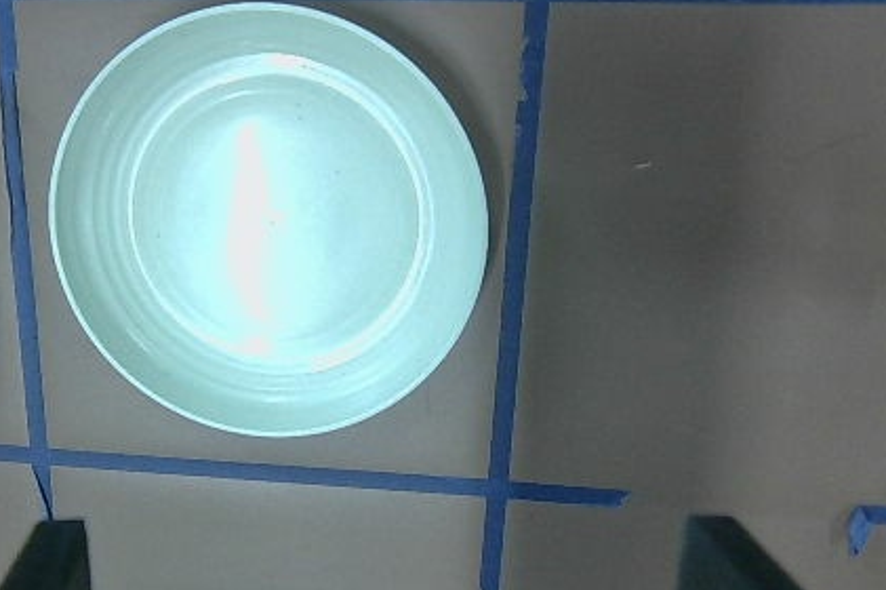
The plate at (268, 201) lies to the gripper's left.
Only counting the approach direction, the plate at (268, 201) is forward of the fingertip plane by 30.1 centimeters.
